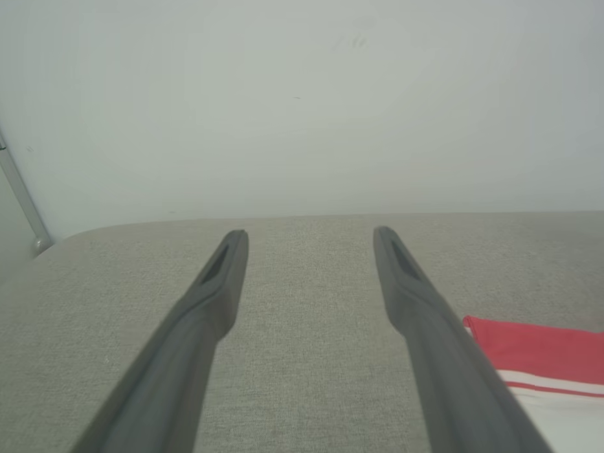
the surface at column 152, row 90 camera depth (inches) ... 22.7
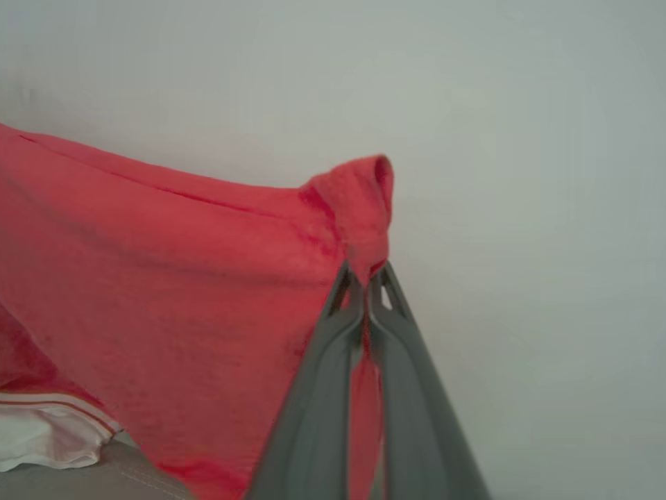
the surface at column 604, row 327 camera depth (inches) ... 8.7
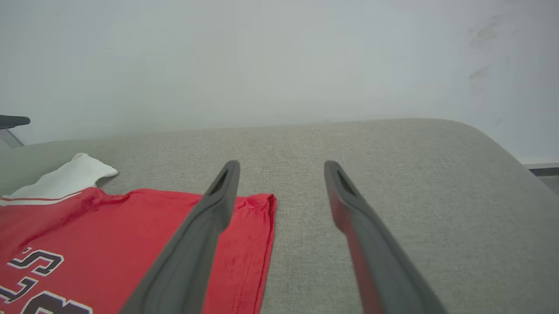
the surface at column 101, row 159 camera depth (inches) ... 14.9
